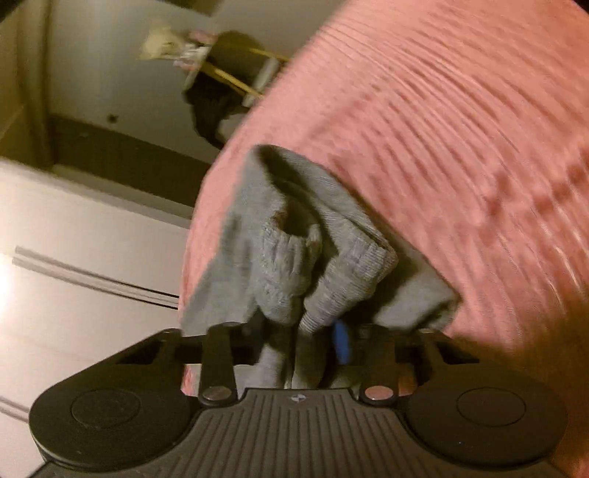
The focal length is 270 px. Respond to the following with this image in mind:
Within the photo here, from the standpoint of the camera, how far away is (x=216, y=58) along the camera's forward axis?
157.6 centimetres

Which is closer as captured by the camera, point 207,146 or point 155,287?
point 155,287

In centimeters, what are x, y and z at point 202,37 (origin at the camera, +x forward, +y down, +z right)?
(123.5, -130.8, -61.3)

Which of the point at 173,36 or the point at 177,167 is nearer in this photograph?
the point at 173,36

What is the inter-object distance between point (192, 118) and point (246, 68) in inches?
27.99

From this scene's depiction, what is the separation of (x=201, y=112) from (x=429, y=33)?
1996mm

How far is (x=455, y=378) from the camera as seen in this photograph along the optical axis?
5.6 cm

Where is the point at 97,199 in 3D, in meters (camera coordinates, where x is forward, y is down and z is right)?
(1.306, -0.294, -1.243)

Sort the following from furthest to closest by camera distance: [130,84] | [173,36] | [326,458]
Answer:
1. [130,84]
2. [173,36]
3. [326,458]

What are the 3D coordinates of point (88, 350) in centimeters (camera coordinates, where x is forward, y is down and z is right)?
(100.7, 52.5, -108.9)

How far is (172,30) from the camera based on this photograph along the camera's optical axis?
1202 millimetres

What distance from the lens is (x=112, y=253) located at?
1278 millimetres

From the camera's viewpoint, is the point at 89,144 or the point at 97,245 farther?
the point at 89,144

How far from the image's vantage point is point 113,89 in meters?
1.638

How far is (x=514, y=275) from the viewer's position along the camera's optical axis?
0.127 meters

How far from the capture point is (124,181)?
2440 mm

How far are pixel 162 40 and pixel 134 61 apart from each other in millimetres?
498

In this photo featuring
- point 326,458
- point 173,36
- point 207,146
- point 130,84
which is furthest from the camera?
point 207,146

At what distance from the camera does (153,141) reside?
2.296 m

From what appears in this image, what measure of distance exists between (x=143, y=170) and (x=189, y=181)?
52.4 centimetres

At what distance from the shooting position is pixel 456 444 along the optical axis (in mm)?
36

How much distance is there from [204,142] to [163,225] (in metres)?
1.213

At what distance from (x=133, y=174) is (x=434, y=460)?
3094 millimetres
